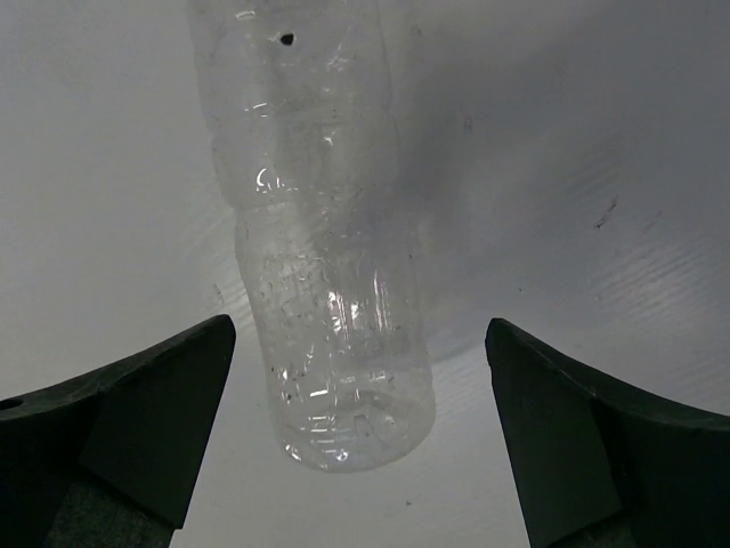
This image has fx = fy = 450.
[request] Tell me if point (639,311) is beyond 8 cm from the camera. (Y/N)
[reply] Y
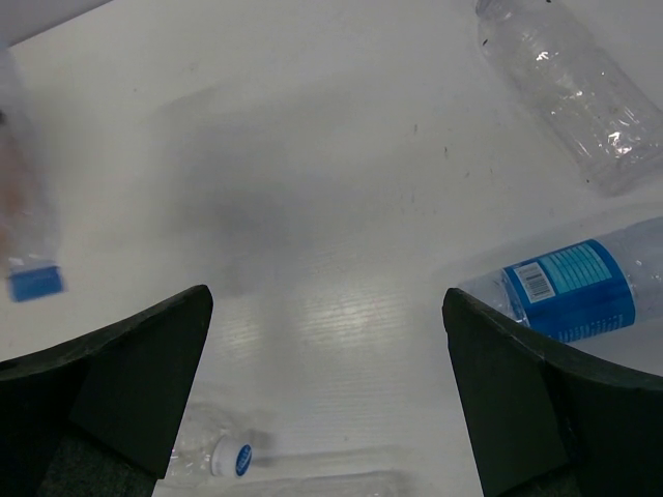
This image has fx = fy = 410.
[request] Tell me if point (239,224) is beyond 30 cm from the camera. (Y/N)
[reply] Y
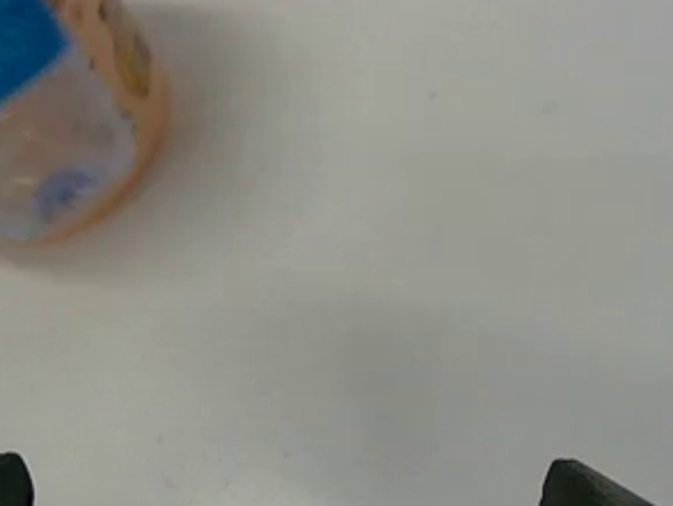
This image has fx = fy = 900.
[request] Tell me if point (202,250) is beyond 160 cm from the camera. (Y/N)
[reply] N
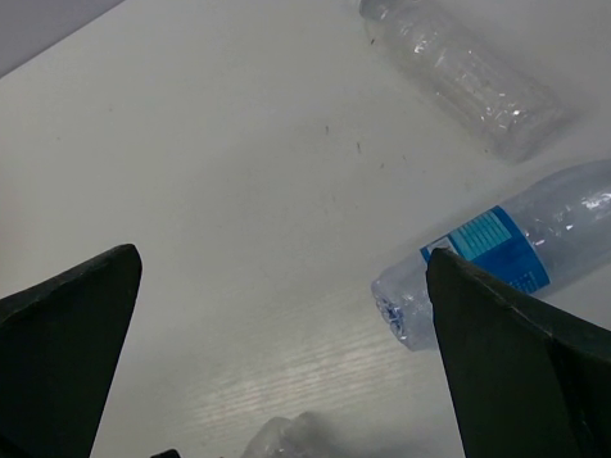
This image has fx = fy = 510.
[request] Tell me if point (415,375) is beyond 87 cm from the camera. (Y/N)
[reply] N
